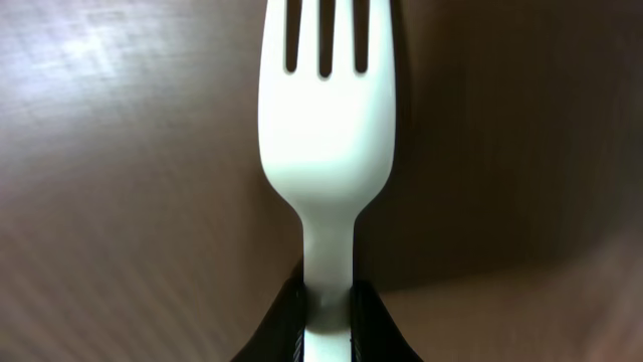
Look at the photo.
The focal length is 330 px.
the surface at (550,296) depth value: 11.7 cm
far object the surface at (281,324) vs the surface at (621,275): The surface at (621,275)
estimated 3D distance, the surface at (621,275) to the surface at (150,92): 15.8 cm
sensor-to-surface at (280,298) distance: 7.8 cm
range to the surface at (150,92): 6.6 cm
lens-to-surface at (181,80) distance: 6.6 cm
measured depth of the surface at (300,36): 6.2 cm
